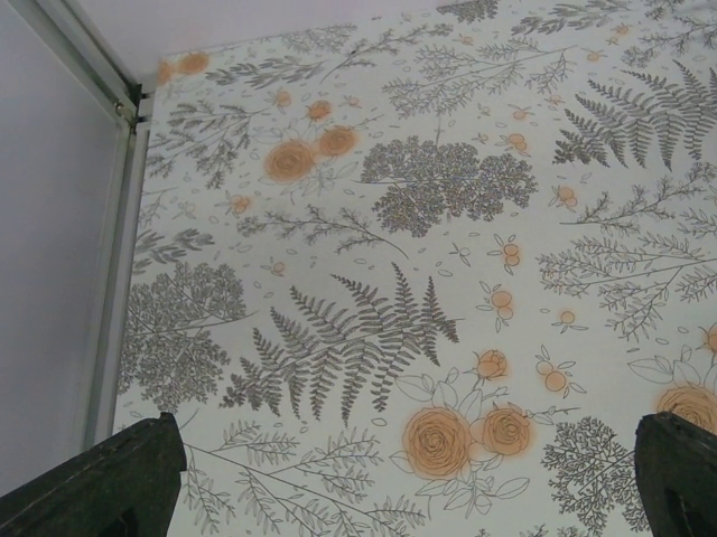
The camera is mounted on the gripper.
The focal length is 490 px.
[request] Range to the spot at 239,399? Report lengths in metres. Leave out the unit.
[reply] 0.314
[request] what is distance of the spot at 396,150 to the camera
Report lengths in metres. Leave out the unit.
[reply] 0.379
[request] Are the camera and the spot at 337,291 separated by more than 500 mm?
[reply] No.
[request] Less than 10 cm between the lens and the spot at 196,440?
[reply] No.
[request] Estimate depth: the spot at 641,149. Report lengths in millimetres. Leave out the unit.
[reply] 342
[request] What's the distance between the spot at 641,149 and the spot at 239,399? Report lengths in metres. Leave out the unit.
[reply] 0.334
